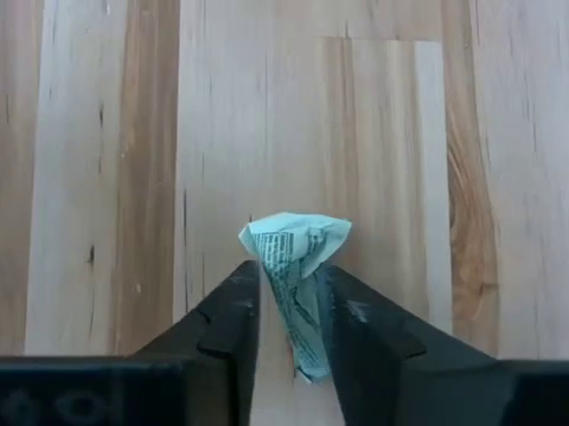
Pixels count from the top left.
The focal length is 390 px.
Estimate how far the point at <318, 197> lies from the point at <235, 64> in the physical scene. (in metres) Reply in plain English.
Approximately 0.051 m.
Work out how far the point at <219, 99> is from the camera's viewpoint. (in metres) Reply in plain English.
Around 0.123 m.
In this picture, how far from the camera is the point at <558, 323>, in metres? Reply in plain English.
Somewhere near 0.127 m.
